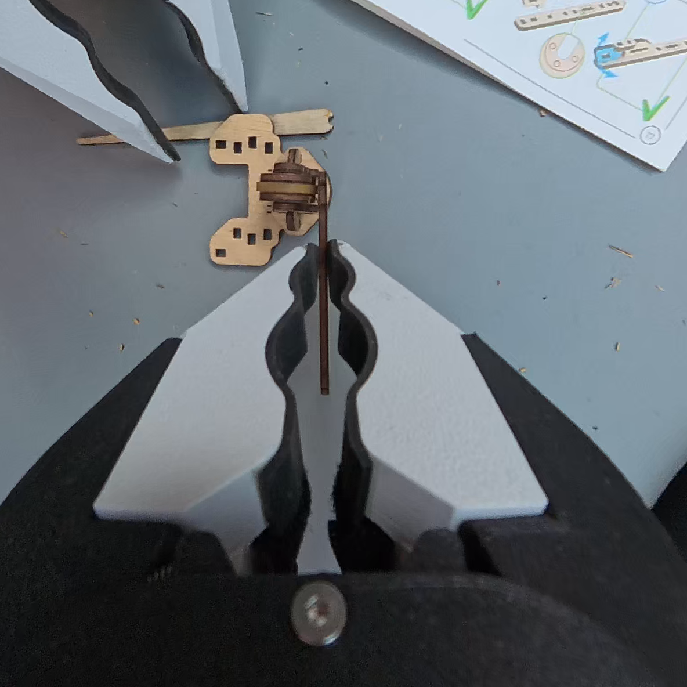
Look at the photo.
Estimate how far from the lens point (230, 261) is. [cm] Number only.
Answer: 18.0
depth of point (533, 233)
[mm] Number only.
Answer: 170
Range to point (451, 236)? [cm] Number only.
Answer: 17.3
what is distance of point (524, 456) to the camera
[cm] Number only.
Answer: 7.5
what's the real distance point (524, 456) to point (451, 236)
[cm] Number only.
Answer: 11.4
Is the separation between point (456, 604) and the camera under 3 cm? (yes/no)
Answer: no
